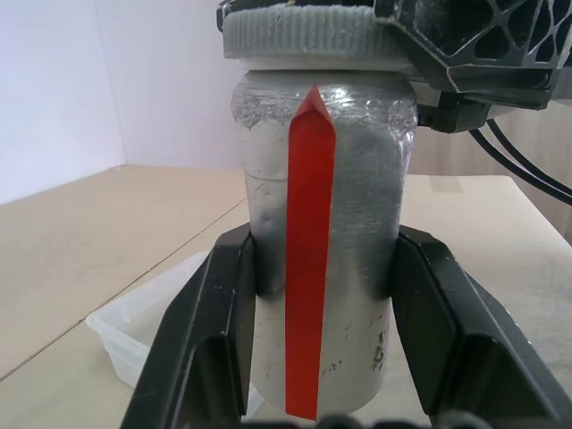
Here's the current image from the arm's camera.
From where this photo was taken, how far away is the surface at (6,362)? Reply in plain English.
It's 235 millimetres away.
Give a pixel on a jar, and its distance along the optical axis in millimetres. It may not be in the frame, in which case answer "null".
(322,267), 79 millimetres
